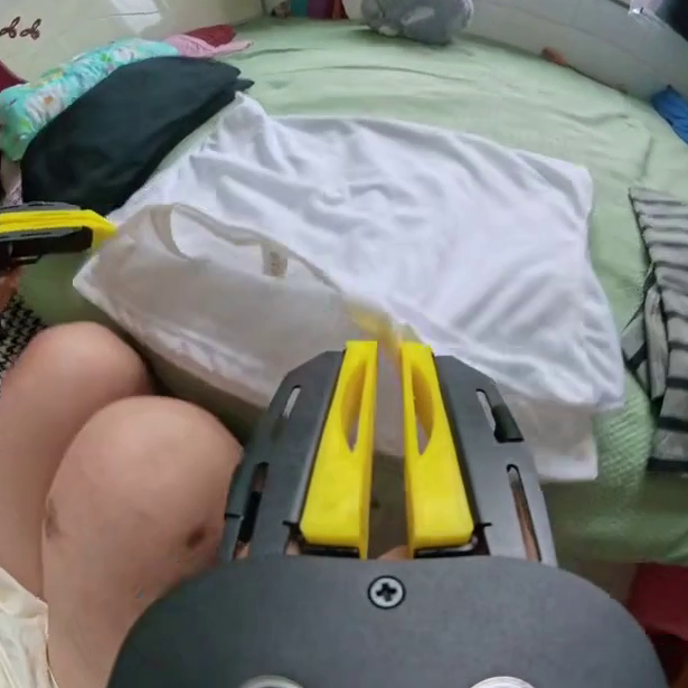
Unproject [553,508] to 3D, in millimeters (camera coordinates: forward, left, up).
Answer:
(186, -158, -130)

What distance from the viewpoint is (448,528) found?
57 mm

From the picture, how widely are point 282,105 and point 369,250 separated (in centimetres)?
40.0

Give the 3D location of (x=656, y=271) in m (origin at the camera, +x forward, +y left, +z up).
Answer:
(0.208, -0.313, 0.079)

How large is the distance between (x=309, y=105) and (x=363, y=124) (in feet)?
0.52

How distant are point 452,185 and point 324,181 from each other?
14.0 centimetres

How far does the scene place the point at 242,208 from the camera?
1.017 ft

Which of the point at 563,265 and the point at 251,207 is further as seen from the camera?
the point at 251,207

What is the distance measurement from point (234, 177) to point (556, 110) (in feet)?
2.10

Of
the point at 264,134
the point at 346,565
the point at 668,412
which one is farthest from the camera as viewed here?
the point at 264,134

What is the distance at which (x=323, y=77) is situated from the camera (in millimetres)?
518

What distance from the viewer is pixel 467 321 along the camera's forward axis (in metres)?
0.22

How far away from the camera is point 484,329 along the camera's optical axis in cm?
22.0

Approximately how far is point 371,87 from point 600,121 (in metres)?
0.53

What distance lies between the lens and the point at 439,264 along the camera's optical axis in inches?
9.91

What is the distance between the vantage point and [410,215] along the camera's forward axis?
0.28 m

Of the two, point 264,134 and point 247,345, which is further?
point 264,134

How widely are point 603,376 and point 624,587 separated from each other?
0.80 metres

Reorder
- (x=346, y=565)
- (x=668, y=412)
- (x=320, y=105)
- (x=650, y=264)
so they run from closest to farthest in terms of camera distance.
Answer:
(x=346, y=565) → (x=668, y=412) → (x=650, y=264) → (x=320, y=105)

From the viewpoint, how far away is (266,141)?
379 millimetres

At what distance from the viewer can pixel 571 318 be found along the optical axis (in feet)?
0.60

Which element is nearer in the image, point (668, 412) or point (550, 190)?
point (668, 412)

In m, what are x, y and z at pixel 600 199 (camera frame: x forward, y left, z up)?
(0.284, -0.316, 0.190)
